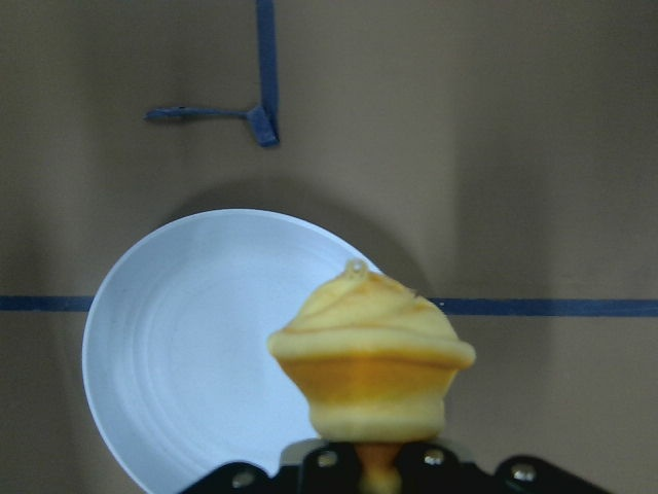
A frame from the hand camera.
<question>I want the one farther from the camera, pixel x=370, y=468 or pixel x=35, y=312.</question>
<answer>Pixel x=35, y=312.</answer>
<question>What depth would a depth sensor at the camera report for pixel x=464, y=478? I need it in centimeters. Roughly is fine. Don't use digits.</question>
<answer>Eleven centimetres.</answer>
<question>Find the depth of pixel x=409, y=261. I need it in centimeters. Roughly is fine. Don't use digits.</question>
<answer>Twenty-seven centimetres.</answer>
